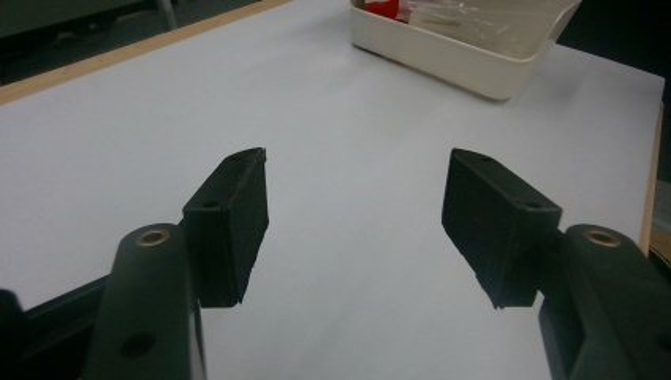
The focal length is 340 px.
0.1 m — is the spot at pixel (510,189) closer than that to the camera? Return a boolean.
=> true
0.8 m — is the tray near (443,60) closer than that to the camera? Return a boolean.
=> true
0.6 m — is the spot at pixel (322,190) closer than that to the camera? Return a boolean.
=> true
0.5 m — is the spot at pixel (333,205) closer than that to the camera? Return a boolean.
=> true
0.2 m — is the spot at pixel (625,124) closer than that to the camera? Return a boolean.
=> false
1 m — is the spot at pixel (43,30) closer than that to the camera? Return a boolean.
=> false
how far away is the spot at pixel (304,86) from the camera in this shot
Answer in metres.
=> approximately 0.370 m
